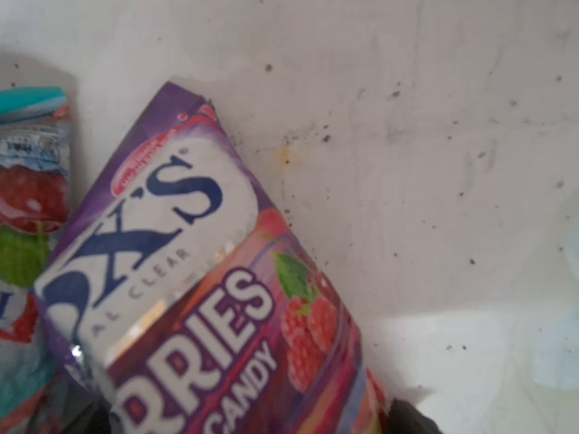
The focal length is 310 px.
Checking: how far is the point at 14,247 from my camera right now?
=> Seen from the camera, the point at 14,247 lies at a depth of 7.8 cm.
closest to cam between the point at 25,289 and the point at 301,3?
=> Comparing the point at 25,289 with the point at 301,3, the nearer to the camera is the point at 25,289.
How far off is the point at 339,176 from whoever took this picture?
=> From the lens, the point at 339,176 is about 11.8 cm away.
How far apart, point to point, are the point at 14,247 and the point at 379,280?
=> The distance separating the point at 14,247 and the point at 379,280 is roughly 12.0 cm.
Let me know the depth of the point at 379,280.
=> Relative to the camera, the point at 379,280 sits at a depth of 12.3 cm.
